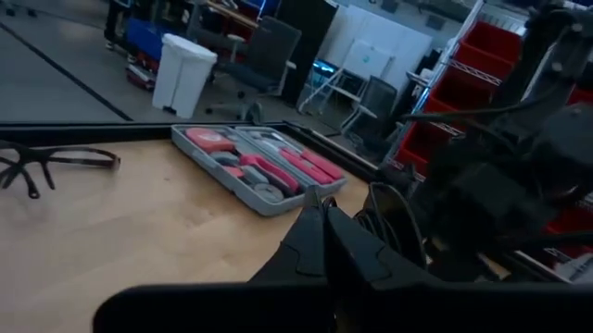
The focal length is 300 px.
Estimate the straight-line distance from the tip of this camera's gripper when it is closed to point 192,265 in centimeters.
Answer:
18.3

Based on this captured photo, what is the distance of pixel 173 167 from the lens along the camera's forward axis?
1.219 feet

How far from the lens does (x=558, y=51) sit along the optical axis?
0.365 metres

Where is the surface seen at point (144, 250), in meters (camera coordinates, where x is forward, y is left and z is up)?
(0.242, 0.125, -0.066)

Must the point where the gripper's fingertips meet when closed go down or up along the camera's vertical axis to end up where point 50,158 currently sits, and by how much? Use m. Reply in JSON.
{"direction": "up", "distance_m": 0.029}

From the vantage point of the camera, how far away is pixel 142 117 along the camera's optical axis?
7.516ft

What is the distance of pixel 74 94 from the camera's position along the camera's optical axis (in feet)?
7.047

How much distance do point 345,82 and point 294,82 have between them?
0.964 m

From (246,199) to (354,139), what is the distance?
9.901 ft

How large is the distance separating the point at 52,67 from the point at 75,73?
0.497 ft

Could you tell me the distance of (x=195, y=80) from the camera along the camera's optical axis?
250.6 centimetres

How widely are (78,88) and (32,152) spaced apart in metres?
2.592

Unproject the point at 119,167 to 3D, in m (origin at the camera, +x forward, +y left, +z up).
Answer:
(0.324, 0.195, 0.001)

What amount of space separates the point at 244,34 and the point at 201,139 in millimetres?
3496

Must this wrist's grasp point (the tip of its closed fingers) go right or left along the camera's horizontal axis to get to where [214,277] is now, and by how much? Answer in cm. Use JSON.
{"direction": "left", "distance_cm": 8.0}

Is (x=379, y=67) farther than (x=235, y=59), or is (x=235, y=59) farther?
(x=379, y=67)

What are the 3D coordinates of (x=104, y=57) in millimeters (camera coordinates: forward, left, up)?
(3183, 2081, 1194)

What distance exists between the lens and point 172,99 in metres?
2.574

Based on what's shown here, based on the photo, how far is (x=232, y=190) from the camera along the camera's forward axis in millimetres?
369

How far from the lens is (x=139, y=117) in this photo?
2.283 meters

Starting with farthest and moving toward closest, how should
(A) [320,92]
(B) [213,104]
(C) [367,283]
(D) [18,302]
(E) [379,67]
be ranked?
(A) [320,92]
(E) [379,67]
(B) [213,104]
(D) [18,302]
(C) [367,283]

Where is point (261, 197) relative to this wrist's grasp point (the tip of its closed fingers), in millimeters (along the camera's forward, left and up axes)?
(249, 54, -15)

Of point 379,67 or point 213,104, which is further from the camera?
point 379,67

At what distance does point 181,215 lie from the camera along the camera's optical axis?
0.986 feet

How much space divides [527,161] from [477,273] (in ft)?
0.349

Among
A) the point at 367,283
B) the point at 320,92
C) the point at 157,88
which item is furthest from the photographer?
the point at 320,92
